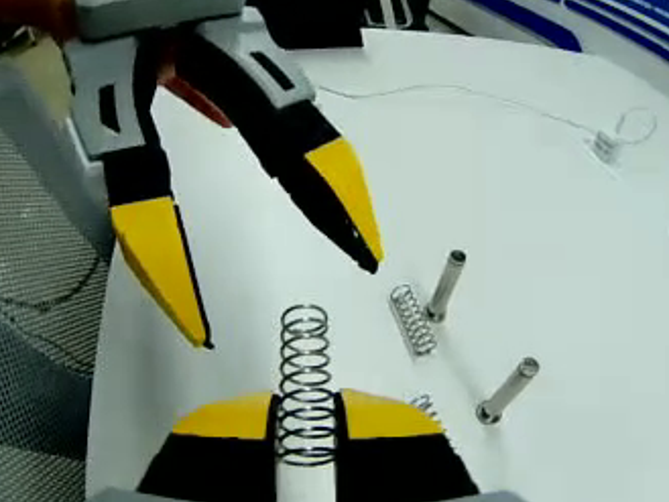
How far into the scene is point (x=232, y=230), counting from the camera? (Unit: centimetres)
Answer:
33.9 centimetres
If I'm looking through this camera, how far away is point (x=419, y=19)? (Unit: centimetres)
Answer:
236.0 centimetres
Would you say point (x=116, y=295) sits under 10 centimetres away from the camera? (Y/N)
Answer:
N
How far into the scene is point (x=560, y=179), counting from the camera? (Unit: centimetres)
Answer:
44.9 centimetres
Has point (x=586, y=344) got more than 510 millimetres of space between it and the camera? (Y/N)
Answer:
N
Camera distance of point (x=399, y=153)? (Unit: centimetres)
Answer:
45.0 centimetres
